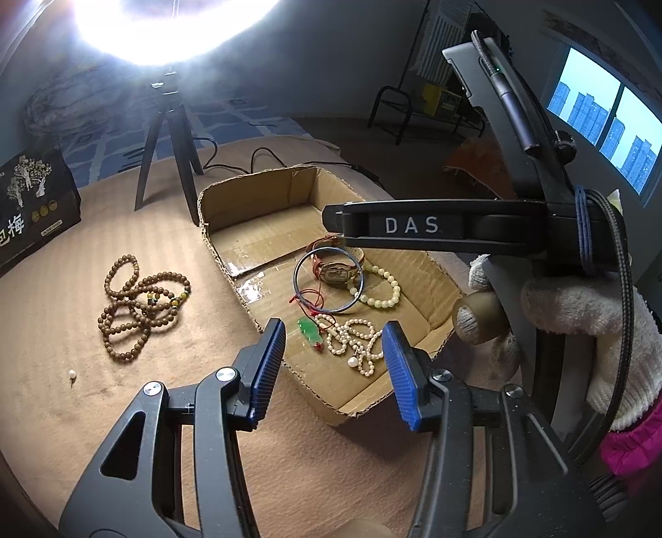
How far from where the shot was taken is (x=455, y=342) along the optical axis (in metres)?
0.258

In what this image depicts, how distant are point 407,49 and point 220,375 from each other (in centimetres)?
239.8

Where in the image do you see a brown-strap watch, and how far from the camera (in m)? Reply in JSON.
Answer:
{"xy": [337, 271], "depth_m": 0.261}

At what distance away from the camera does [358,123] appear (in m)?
1.805

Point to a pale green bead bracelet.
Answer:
[379, 290]

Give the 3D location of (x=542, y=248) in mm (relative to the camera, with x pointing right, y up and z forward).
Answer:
(73, 4, 66)

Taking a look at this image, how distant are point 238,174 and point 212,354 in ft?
0.989

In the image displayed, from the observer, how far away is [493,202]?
0.072 meters

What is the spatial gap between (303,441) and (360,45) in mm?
2097

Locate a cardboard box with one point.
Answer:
(215,248)

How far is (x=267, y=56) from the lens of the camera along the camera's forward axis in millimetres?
1164

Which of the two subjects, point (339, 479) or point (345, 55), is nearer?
point (339, 479)

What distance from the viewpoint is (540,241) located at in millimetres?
65

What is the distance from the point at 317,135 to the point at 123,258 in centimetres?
147.5

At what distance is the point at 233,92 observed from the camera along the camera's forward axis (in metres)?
0.862

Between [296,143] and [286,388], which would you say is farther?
[296,143]

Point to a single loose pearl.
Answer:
(73, 375)

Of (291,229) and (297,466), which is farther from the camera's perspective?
(291,229)

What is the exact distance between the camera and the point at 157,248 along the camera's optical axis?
25.5cm

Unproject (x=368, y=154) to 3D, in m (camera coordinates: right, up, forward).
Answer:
(0.214, 0.629, 1.397)

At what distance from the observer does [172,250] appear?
0.259m

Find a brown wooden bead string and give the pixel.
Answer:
(137, 302)

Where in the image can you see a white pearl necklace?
(352, 337)
